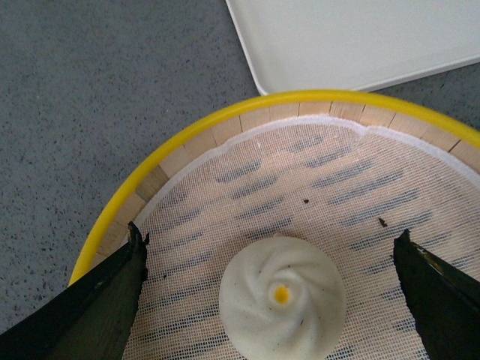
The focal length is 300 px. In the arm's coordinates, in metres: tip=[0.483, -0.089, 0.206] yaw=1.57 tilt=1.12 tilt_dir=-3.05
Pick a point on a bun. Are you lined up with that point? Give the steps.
Bun: at (283, 302)
Going straight down, the gripper lands at: (274, 267)
Offset right in the picture ~ 0.002 m
Offset up in the picture ~ -0.015 m
Picture right, in the arm's axes = (cos(yaw), sin(yaw)) = (cos(1.57), sin(1.57)) = (0.001, 1.000)
Picture up, in the arm's axes = (-sin(yaw), cos(yaw)) = (-1.000, 0.001)
Move = offset right * picture right + offset up * picture up = 0.002 * (0.001, 1.000) + (-0.015) * (-1.000, 0.001) = (0.015, 0.002) m
Target = tip + move = (0.483, -0.089) + (0.015, 0.002) = (0.498, -0.087) m
Length of the move = sqrt(0.015**2 + 0.002**2) = 0.015 m
Lined up (within 0.02 m)? 0.015 < 0.02, so yes
